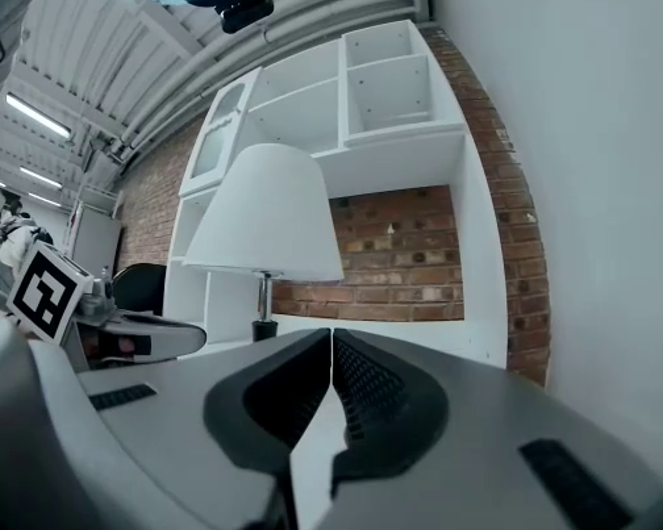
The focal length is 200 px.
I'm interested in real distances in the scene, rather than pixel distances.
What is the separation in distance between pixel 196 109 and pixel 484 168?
241.5cm

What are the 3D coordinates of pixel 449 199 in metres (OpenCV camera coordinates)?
(0.410, -0.218, 0.602)

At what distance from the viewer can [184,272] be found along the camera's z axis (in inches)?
26.84

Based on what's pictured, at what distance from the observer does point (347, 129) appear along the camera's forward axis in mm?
412

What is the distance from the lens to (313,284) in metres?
0.754

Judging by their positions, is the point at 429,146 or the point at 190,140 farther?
the point at 190,140

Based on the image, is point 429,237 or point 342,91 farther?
point 429,237

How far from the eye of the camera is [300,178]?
22.1 centimetres

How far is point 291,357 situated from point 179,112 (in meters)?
2.468

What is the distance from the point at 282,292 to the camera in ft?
2.623

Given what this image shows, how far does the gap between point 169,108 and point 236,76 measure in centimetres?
85.9

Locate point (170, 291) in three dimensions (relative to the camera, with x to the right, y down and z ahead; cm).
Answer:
(-59.4, 11.5, 63.0)

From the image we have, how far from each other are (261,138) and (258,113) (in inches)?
4.18

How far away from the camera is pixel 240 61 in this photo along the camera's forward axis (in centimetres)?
97.1

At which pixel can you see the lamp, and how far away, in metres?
(262, 224), 0.185 metres

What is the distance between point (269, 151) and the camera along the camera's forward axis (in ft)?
0.718

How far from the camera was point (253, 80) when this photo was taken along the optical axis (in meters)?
0.620

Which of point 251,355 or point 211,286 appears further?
point 211,286
